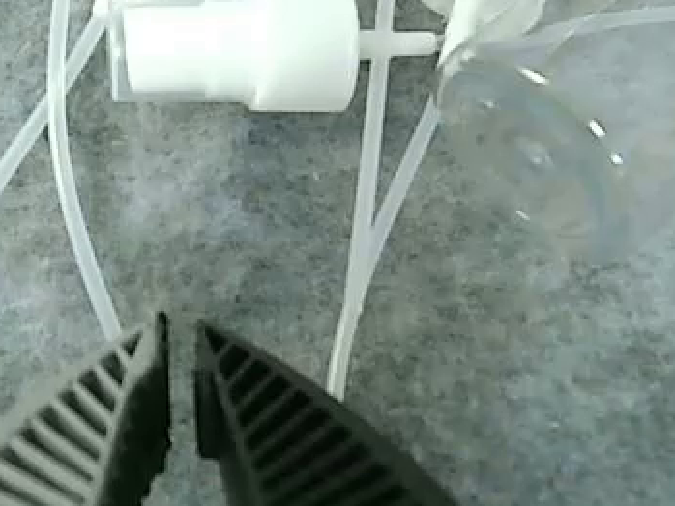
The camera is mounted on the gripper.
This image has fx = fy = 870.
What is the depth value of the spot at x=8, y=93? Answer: 5.8 inches
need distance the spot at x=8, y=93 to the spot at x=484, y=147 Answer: 3.2 inches
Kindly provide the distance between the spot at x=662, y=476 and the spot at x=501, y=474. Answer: 0.9 inches
